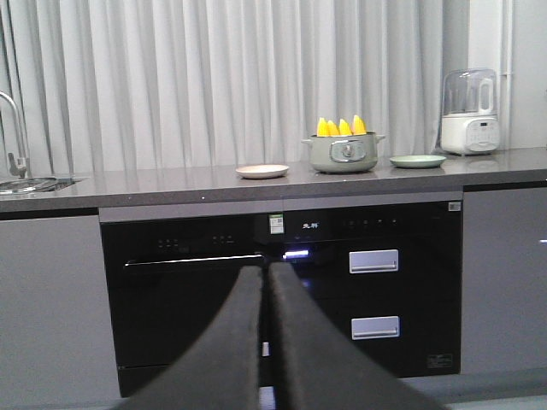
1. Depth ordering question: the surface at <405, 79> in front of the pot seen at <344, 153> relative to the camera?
No.
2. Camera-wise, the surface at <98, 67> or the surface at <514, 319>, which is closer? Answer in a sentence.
Between the surface at <98, 67> and the surface at <514, 319>, the one that comes first in depth is the surface at <514, 319>.
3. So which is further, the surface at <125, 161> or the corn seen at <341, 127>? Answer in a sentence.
In terms of distance to the camera, between the surface at <125, 161> and the corn seen at <341, 127> the larger belongs to the surface at <125, 161>.
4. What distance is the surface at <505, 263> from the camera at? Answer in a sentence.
Looking through the camera, the surface at <505, 263> is about 1.43 m away.
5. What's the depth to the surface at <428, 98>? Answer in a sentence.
The surface at <428, 98> sits 1.95 m from the camera.
